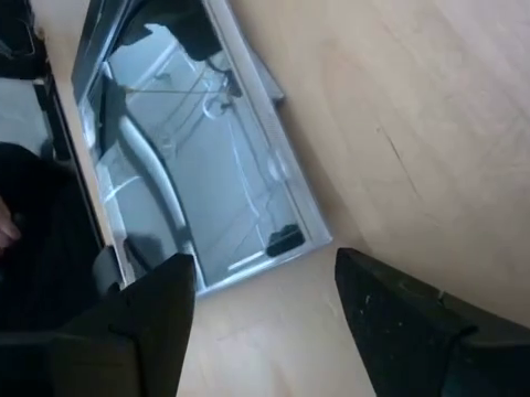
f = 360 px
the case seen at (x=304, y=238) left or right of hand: right
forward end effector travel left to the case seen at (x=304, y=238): 7 mm
